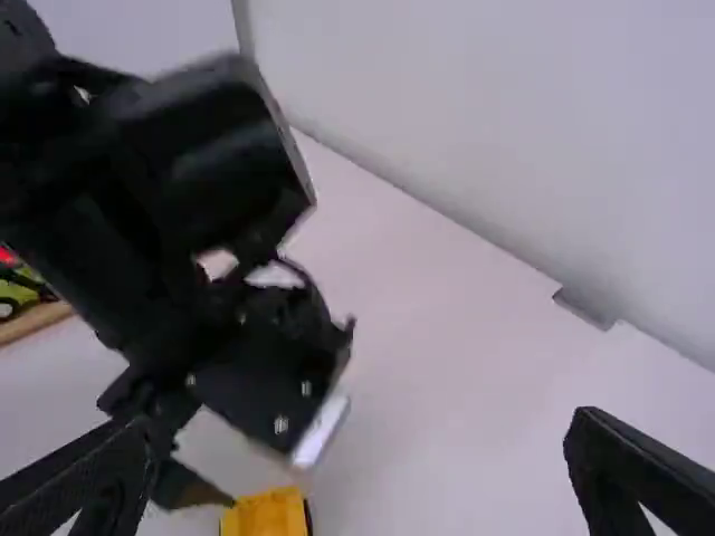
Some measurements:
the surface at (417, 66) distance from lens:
56.4 cm
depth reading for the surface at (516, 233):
55.4 cm
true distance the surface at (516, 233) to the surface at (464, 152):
12.4 cm
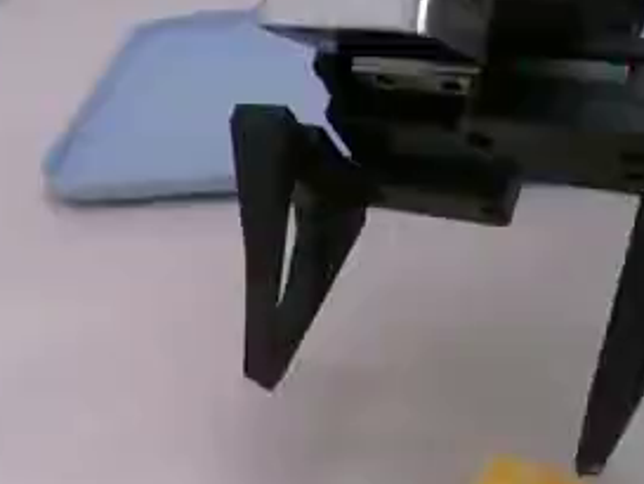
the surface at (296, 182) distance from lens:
26.9 cm
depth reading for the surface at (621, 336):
21.8 cm
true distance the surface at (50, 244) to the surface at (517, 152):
32.0 cm
